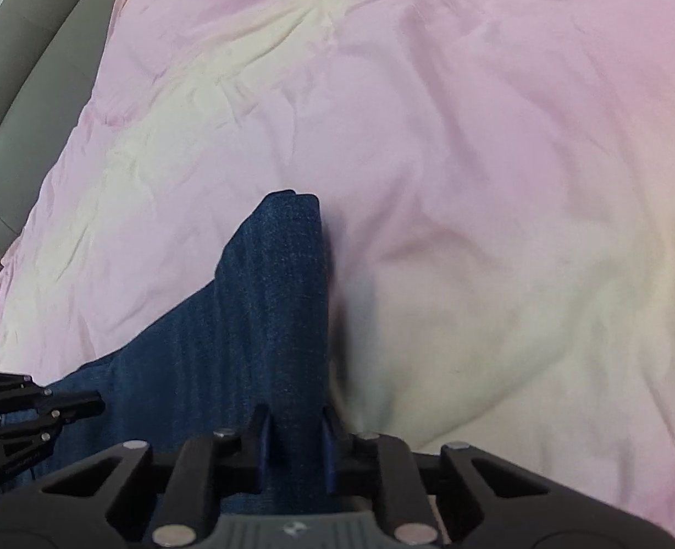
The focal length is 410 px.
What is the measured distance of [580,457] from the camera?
0.438ft

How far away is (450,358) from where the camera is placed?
18.5 cm

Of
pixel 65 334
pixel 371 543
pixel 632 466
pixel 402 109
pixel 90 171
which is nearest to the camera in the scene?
pixel 371 543

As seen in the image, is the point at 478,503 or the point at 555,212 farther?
the point at 555,212

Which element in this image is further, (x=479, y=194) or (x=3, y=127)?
(x=3, y=127)

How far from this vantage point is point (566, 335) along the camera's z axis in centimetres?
15.9

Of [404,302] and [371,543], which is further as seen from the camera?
[404,302]

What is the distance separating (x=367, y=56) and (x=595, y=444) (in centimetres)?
30.9

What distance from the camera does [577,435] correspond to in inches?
5.44

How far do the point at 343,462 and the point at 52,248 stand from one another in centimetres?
72.4

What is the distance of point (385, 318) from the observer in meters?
0.21

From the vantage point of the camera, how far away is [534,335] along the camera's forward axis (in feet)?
0.55

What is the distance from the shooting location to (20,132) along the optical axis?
0.89m

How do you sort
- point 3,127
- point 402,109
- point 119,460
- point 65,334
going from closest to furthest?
point 119,460 → point 402,109 → point 65,334 → point 3,127

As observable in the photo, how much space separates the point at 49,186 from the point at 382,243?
86.9 cm

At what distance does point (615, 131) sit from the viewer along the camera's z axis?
7.19 inches

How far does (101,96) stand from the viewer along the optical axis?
2.114ft

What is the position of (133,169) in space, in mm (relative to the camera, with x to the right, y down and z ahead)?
(-258, -141, 475)

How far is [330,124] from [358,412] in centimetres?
20.9

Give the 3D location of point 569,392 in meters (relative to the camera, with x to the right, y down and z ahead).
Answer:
(0.098, 0.046, 0.148)

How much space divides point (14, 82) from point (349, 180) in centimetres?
117.4

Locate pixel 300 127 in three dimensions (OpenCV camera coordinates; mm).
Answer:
(-27, -119, 317)

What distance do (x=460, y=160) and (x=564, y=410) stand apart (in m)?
0.15
